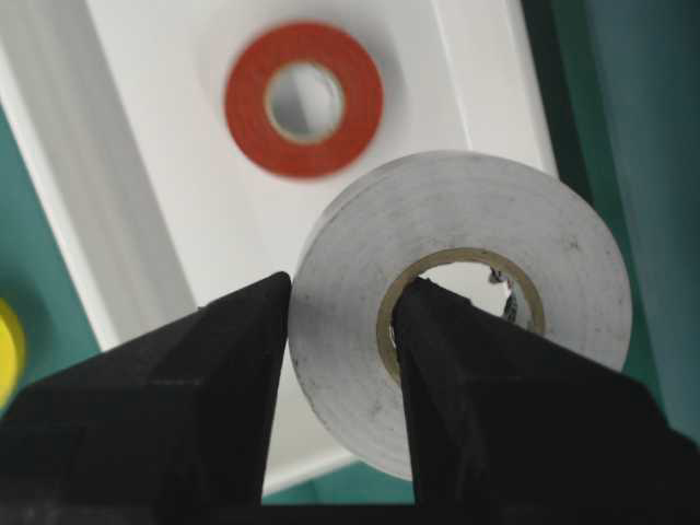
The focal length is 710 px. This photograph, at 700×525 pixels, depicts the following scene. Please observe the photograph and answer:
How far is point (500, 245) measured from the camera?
0.143 meters

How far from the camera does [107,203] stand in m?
0.320

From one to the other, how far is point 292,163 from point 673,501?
0.267 meters

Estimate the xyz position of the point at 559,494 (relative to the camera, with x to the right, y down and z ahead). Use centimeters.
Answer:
(2.3, 2.4, 7.7)

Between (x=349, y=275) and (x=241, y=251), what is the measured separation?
0.693ft

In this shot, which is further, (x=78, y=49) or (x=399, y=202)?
(x=78, y=49)

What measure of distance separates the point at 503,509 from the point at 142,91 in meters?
0.291

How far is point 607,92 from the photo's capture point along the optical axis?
36.1cm

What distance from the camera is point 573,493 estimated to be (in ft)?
0.253

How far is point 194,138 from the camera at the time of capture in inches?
13.06

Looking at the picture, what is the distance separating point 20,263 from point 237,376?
0.253 meters

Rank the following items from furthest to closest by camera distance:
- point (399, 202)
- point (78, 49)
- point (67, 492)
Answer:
point (78, 49), point (399, 202), point (67, 492)

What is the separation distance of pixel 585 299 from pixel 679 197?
25.2 cm

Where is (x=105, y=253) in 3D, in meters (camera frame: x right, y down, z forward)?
(-0.105, -0.009, 0.311)

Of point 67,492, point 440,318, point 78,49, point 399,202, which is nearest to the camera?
point 67,492

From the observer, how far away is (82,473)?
7.8 cm

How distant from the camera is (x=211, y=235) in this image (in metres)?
0.342

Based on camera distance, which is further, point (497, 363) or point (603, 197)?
point (603, 197)

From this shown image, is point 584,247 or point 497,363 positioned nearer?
point 497,363

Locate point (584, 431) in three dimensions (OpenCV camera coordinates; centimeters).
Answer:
(2.7, 1.8, 8.0)

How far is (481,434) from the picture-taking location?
0.082 m

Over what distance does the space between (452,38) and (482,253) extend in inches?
9.07

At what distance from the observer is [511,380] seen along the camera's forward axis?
9.1 centimetres
